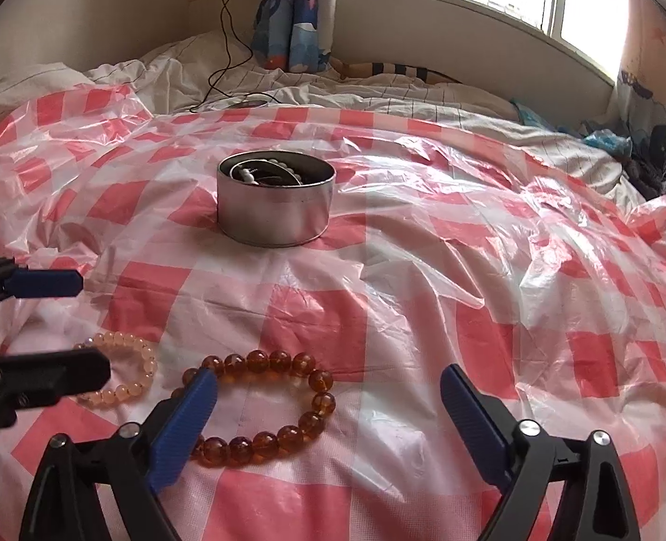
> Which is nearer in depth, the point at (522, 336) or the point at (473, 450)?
point at (473, 450)
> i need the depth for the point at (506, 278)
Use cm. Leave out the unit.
18.5
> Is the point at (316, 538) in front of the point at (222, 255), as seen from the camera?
Yes
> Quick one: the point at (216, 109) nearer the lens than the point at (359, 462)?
No
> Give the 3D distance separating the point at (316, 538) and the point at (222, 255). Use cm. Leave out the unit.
17.6
